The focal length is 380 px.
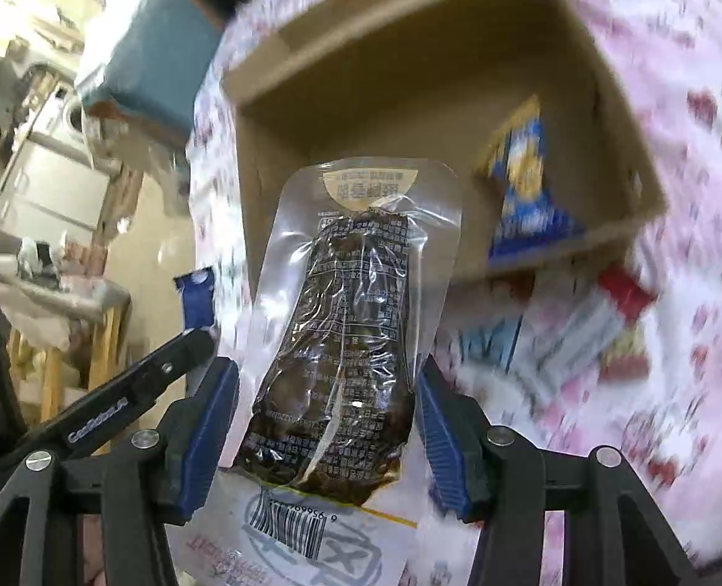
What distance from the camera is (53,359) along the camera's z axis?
4.143 ft

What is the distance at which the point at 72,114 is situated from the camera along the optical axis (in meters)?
1.944

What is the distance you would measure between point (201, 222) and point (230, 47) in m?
0.445

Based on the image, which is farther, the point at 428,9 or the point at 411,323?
the point at 428,9

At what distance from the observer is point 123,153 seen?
0.863 metres

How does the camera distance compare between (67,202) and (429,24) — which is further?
(67,202)

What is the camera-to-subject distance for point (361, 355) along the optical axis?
11.4cm

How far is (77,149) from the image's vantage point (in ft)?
6.750

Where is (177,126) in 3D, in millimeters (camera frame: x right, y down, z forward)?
(-327, -297, 588)

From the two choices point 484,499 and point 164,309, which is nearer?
point 484,499

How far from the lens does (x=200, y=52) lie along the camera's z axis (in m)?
0.672

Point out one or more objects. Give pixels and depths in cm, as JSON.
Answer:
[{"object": "loose packets", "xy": [575, 344], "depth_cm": 24.4}, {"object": "box", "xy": [401, 57], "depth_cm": 27.5}, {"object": "brown pouch", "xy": [338, 344], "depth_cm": 11.6}]

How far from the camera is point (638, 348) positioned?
213 mm

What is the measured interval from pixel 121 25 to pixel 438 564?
1.179 metres

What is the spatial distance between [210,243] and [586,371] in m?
0.488

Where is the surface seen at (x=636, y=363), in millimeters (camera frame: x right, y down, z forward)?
(190, 51, 211)

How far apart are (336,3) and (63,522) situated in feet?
1.644

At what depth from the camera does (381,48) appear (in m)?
0.263
